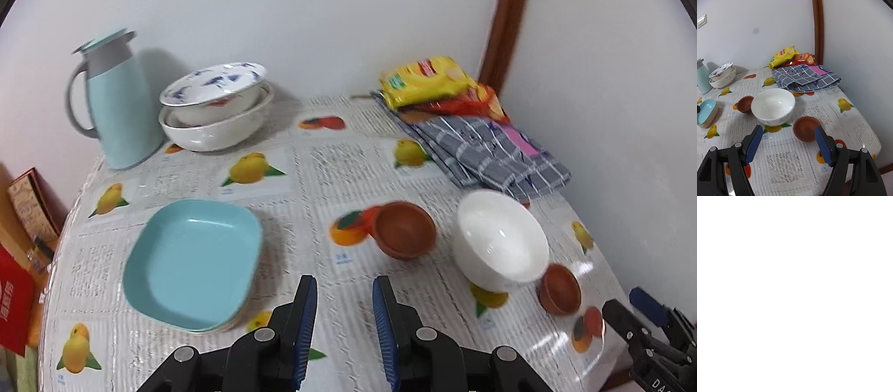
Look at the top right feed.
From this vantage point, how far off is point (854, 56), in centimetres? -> about 36.2 centimetres
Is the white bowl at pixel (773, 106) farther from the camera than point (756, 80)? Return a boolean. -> false
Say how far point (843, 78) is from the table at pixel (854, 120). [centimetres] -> about 33.8 centimetres
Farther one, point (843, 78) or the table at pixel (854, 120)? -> point (843, 78)
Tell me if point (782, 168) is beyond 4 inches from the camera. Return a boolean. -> true
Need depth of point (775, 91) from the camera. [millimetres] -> about 290 millimetres
